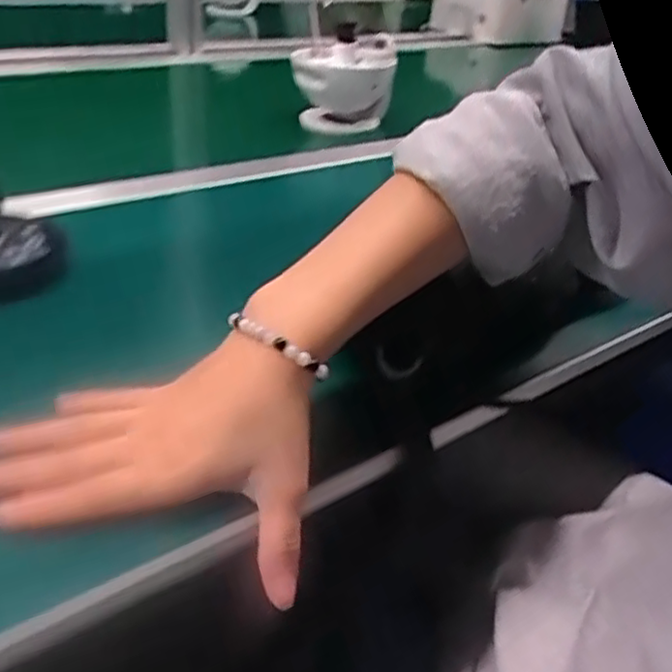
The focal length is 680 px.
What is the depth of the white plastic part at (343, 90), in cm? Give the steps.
Edges: (290, 63), (397, 63)
True span ≈ 12.9 cm
Apparent span = 397 - 290 = 107 px
Distance = focal length * true span / apparent span = 680 * 12.9 / 107 = 82.0 cm
